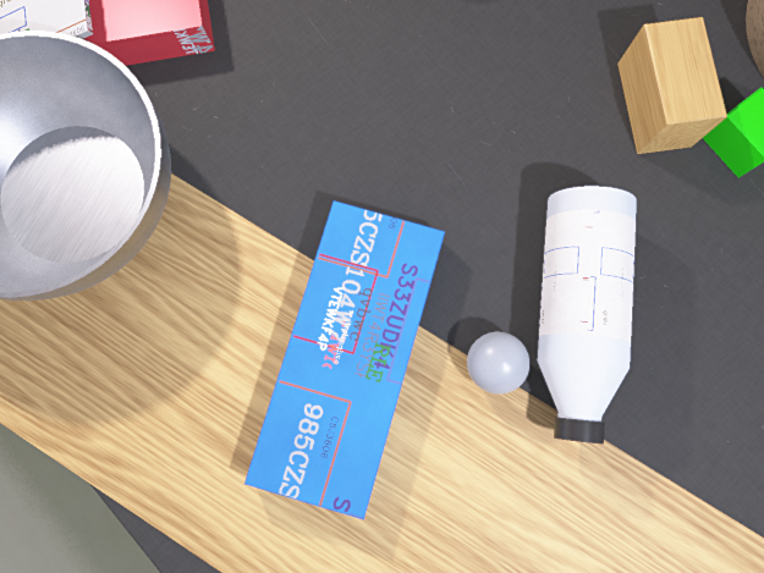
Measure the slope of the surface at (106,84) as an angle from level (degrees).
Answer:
Around 62 deg.
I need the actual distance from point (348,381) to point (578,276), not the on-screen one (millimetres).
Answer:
Around 156 mm.
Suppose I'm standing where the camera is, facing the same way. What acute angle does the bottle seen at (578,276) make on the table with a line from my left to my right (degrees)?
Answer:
Around 84 deg.
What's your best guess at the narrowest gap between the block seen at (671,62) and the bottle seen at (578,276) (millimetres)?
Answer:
Around 50 mm.
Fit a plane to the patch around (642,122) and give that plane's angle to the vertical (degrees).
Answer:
Around 0 deg.
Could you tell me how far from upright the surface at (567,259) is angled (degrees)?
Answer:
Around 48 deg.
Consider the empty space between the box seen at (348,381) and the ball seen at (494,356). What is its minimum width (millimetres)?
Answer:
Around 36 mm.
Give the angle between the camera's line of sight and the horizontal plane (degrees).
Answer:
Around 80 deg.
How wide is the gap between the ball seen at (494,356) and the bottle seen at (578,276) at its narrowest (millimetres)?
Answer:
Around 5 mm.
